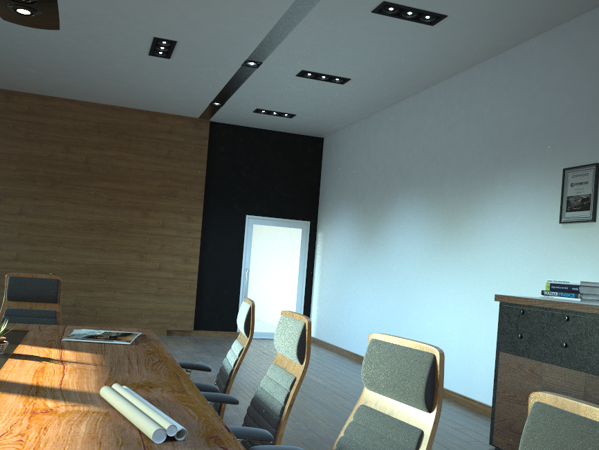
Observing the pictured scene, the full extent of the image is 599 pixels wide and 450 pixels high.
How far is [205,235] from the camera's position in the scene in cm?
1055

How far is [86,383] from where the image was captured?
2.42 meters

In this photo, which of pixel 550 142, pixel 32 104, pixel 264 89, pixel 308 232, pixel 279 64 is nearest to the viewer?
pixel 550 142

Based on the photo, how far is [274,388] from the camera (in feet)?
8.95

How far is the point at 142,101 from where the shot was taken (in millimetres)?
9650

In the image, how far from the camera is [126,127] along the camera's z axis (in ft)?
33.1

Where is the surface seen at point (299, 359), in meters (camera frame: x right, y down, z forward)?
(0.00, 0.58, 2.60)

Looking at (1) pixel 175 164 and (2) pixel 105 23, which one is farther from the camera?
(1) pixel 175 164

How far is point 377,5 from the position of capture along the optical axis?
5.62m

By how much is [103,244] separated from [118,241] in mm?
246

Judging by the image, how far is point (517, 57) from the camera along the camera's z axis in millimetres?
6291

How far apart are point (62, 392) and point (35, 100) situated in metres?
8.50

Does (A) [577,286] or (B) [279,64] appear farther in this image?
(B) [279,64]

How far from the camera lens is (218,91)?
8.78 m

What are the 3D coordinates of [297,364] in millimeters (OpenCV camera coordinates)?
(-11, 612, 2663)

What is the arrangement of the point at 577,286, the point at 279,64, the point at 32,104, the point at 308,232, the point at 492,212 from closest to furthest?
the point at 577,286
the point at 492,212
the point at 279,64
the point at 32,104
the point at 308,232

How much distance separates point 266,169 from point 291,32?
4.71 metres

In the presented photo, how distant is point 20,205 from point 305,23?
19.1 feet

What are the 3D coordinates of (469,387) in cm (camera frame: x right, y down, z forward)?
(179, 171, 643)

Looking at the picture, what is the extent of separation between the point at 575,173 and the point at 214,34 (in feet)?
12.6

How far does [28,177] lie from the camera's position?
9.58 metres

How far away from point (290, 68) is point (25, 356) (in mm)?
5387
